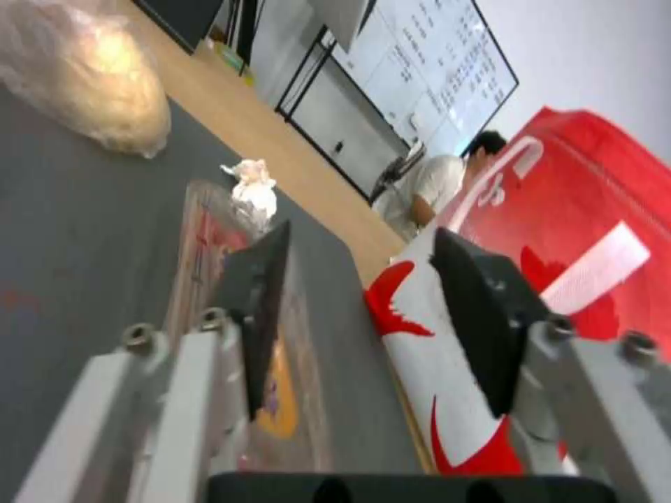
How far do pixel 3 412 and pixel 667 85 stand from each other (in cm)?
475.1

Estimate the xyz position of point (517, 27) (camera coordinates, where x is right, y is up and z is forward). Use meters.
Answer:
(1.536, 1.422, 2.827)

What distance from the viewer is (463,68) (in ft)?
9.695

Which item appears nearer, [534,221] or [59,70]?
[59,70]

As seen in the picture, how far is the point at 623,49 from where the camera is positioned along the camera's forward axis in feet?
9.971

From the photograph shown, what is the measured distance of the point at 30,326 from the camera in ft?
0.524

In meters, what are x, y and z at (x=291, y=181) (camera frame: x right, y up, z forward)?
(-0.068, 0.082, 0.527)

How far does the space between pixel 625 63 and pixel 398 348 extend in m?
4.005

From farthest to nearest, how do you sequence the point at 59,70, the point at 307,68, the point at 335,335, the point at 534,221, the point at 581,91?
the point at 581,91
the point at 307,68
the point at 335,335
the point at 534,221
the point at 59,70

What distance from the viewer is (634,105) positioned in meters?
3.289

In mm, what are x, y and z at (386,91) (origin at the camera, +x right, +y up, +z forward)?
(442, 1049, 2943)

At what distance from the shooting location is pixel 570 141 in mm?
283

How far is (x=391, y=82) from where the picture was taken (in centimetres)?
292.3

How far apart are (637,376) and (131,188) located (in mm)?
298

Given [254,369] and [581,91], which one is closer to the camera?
[254,369]

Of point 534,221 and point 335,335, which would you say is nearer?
point 534,221

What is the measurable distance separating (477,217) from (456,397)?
0.135m

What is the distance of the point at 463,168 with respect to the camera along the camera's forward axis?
2.280 metres

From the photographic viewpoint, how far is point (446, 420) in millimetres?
335

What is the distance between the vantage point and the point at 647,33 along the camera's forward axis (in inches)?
118.70

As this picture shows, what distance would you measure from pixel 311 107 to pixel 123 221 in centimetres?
299.6

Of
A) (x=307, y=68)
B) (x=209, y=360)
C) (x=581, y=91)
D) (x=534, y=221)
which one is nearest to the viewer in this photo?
(x=209, y=360)

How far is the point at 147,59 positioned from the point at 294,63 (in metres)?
2.818
